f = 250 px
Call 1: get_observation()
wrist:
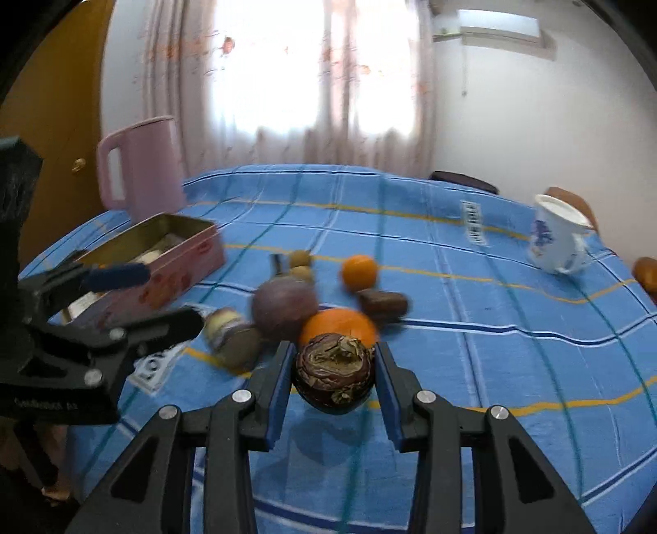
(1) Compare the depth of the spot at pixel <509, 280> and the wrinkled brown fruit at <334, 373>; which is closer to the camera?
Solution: The wrinkled brown fruit at <334, 373>.
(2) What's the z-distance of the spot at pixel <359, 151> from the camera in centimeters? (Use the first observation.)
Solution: Approx. 155.8 cm.
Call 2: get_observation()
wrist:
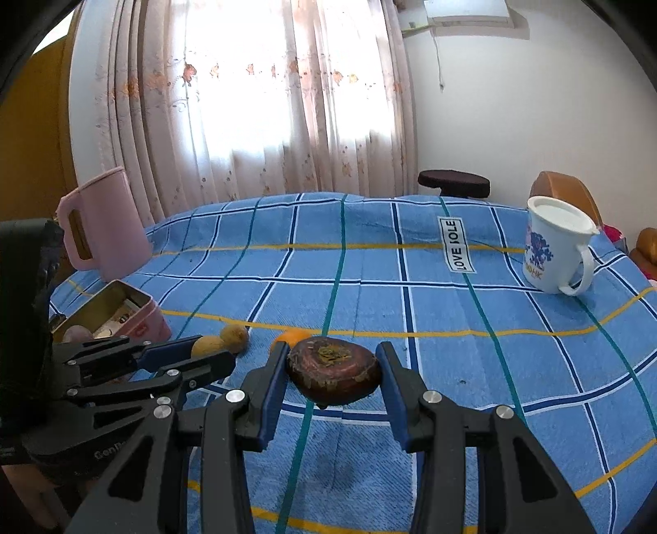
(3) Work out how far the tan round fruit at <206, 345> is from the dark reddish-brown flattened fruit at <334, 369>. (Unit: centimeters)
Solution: Approx. 10.1 cm.
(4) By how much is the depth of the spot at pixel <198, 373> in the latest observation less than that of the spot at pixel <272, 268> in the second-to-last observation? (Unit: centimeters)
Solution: 14.1 cm.
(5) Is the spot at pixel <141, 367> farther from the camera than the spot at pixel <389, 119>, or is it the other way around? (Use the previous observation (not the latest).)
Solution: The spot at pixel <389, 119>.
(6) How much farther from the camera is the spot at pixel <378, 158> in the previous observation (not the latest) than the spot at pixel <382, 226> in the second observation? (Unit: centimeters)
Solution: 140.2 cm.
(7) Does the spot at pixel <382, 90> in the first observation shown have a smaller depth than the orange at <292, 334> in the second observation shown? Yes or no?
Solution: No.
